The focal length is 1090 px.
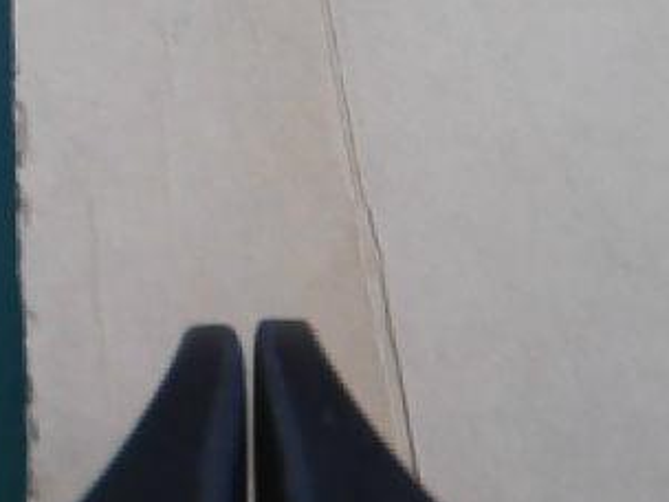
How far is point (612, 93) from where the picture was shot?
330mm

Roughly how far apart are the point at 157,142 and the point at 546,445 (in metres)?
0.13

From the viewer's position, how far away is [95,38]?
0.977ft

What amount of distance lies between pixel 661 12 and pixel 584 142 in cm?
5.3

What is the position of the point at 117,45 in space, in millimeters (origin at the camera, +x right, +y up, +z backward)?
(-62, 59, -304)

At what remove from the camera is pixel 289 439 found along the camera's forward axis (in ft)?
0.30

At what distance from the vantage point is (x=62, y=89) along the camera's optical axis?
28.4 cm

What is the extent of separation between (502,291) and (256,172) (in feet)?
0.25

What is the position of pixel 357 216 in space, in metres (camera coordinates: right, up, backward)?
(0.007, 0.010, -0.312)

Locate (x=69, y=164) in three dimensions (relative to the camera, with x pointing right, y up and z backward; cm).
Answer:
(-6.9, 2.2, -28.0)

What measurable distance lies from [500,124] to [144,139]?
4.12 inches

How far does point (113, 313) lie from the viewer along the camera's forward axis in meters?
0.28

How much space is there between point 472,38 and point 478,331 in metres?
0.09

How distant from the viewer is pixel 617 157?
1.061ft

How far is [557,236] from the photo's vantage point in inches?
12.35

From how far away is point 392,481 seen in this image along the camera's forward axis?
87 mm

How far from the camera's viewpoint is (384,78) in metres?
0.33
